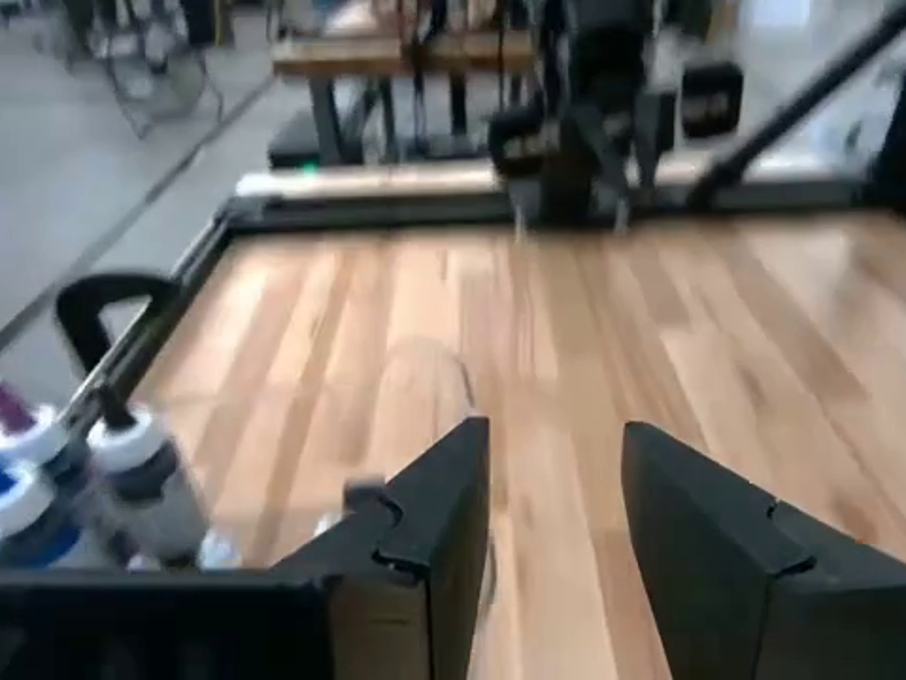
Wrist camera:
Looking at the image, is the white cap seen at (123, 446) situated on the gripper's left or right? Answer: Left
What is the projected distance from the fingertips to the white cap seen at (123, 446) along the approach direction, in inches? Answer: 5.8 inches
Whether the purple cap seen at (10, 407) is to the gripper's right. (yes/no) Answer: No
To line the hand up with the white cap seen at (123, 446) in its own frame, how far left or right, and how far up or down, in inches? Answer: Left: 7.4 inches, down: 3.2 inches
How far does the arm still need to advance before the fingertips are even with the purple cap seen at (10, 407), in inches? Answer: 5.6 inches
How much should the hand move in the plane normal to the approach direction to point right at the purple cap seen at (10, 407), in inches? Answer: Left: 9.1 inches, down: 2.4 inches
